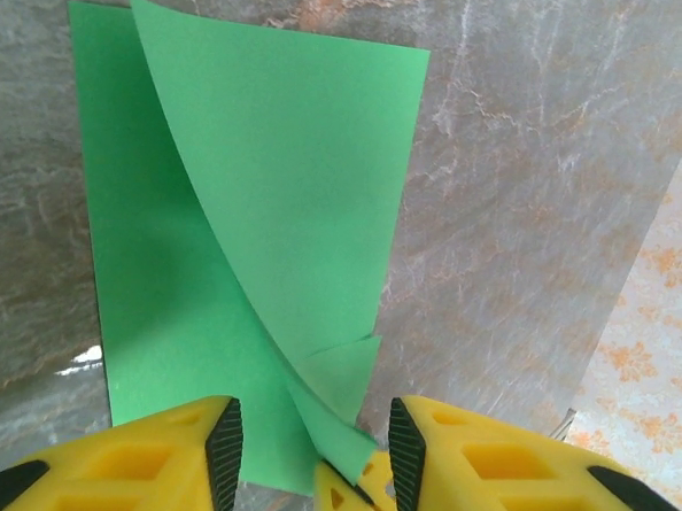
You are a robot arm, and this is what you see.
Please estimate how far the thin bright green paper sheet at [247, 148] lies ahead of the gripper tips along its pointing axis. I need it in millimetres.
About 34 millimetres.

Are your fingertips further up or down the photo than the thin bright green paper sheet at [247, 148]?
Down.

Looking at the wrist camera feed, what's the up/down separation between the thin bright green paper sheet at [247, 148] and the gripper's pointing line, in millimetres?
Up by 47 millimetres.

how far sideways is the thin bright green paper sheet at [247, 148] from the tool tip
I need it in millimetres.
Left by 16 millimetres.

